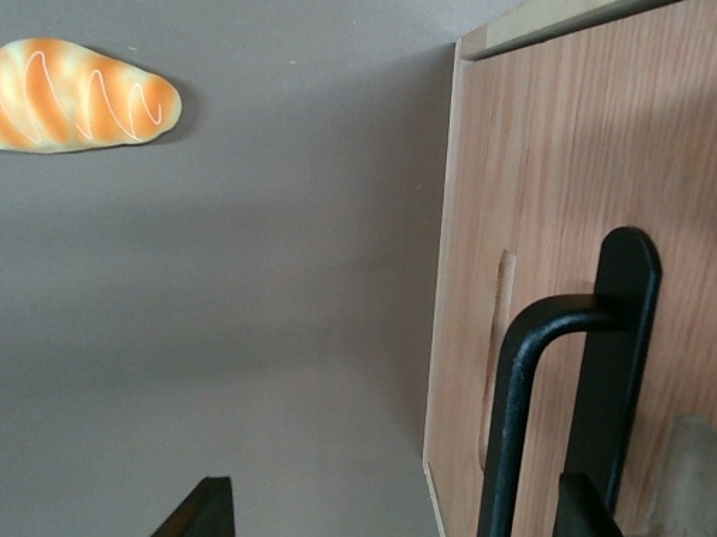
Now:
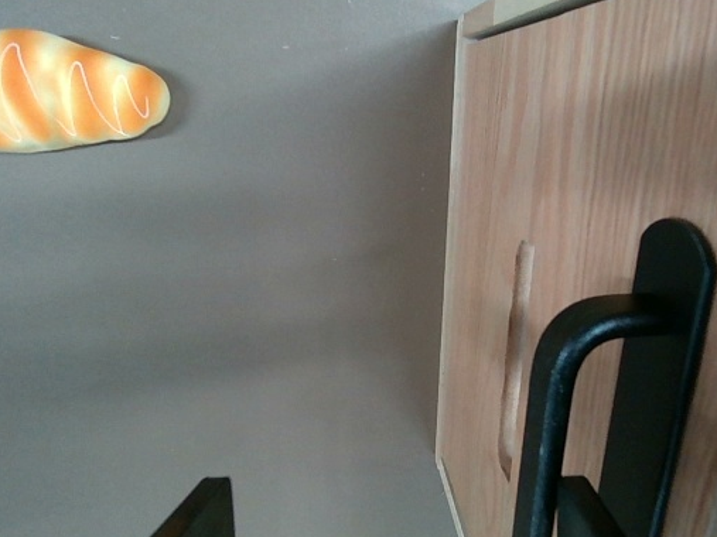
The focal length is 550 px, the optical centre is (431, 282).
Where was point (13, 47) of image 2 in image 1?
[38, 55]
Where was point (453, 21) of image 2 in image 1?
[451, 43]
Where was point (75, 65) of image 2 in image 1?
[95, 73]
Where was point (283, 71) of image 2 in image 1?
[289, 84]
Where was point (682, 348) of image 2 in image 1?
[632, 343]
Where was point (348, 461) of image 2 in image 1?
[337, 462]
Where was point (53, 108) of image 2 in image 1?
[72, 112]
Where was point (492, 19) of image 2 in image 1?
[485, 43]
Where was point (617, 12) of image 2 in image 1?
[589, 42]
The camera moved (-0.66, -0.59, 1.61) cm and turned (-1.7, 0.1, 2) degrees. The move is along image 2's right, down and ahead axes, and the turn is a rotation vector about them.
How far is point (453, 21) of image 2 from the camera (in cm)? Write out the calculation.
Same point in image 1: (451, 43)
Lens distortion: small
With the camera's turn undone = (451, 43) rotated by (1.7, -0.1, -2) degrees = (442, 23)
Shift in x = 442 - 453 = -11 px
Pixels from centre = 442 - 431 = 11 px
Depth = (focal length × move right - pixels from centre × move ahead) / shift = (550 × (-0.66) - 11 × 1.61) / (-11) = (-363 - 17.71) / (-11) = -380.71 / (-11) = 34.6 cm
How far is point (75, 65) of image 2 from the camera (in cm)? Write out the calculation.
Same point in image 1: (95, 73)
Lens distortion: small
With the camera's turn undone = (95, 73) rotated by (1.7, -0.1, -2) degrees = (82, 66)
Shift in x = 82 - 75 = 7 px, too small to triangulate
Estimated depth ≈ 29.5 cm
